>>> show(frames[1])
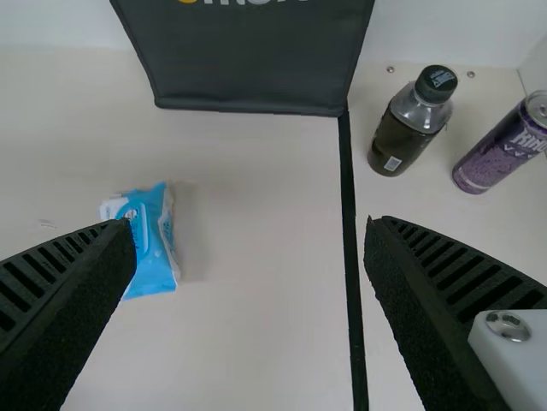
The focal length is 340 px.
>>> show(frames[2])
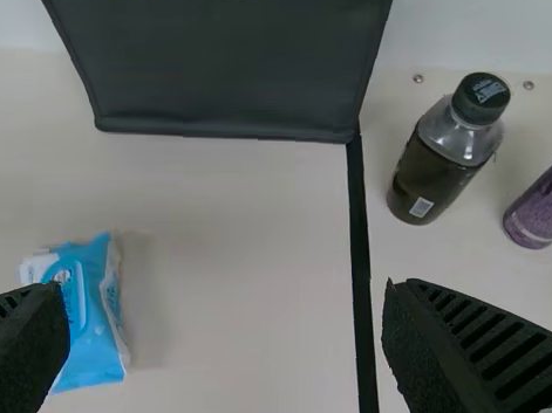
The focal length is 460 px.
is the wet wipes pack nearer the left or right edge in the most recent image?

left

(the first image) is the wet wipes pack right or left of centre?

left

